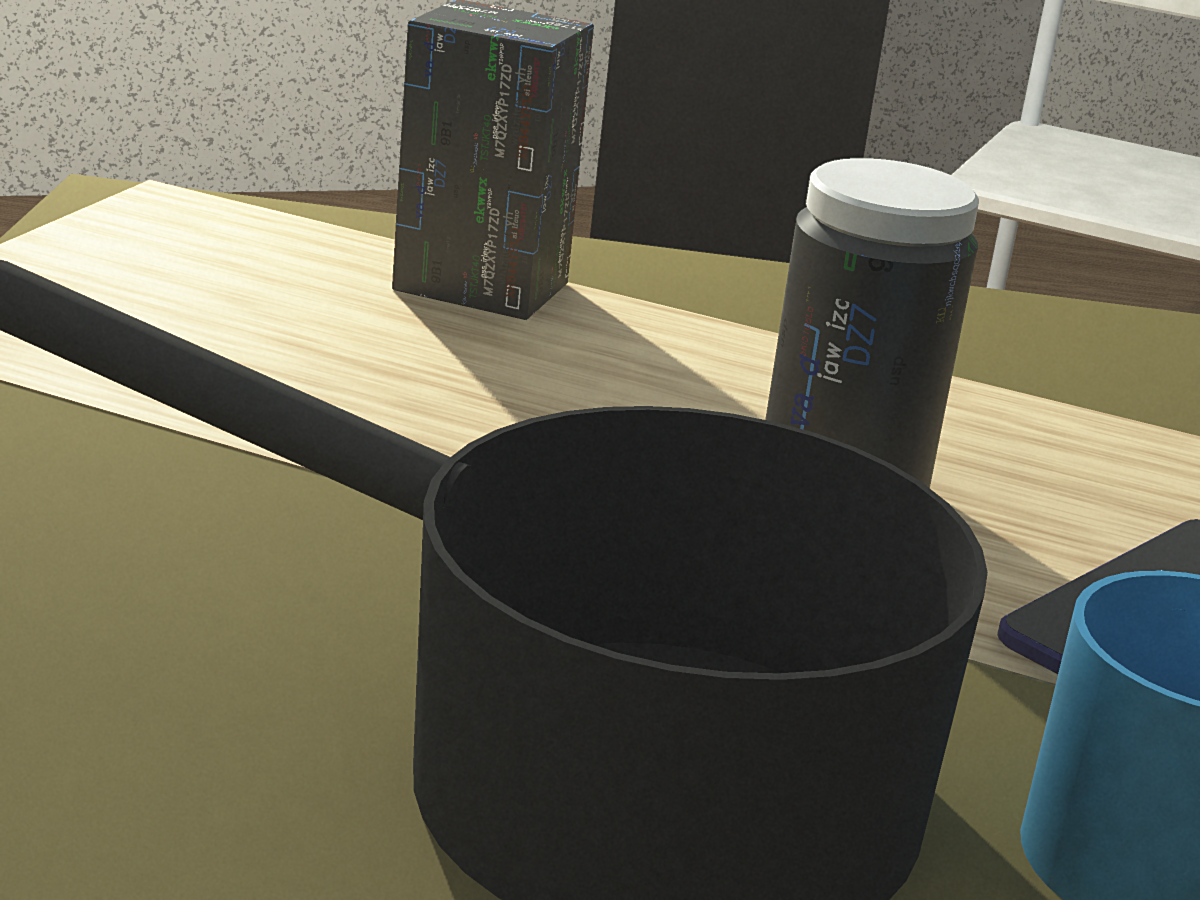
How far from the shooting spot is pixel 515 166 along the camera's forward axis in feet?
3.063

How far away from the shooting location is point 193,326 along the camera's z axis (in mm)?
915

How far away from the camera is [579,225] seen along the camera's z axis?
144.80 inches

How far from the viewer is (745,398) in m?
0.905

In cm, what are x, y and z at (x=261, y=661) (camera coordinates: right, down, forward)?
(-11.6, 7.3, 66.3)

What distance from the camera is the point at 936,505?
613 mm

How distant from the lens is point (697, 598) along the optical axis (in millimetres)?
684

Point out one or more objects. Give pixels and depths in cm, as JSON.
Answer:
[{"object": "mug", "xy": [1123, 746], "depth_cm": 55.9}, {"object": "pot", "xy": [644, 576], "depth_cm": 68.0}]

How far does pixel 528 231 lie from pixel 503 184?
0.085 feet

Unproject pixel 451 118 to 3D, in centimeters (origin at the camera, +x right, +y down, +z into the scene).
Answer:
(-7.2, -16.1, 93.5)

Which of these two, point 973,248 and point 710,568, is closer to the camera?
point 710,568

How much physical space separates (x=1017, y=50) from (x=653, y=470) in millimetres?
3655

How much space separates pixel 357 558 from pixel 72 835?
0.627 ft

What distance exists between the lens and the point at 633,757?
52.0cm

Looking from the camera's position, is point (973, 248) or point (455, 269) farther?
point (455, 269)

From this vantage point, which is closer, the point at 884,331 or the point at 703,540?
the point at 703,540

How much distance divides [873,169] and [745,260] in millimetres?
300

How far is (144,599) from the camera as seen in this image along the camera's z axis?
2.267ft
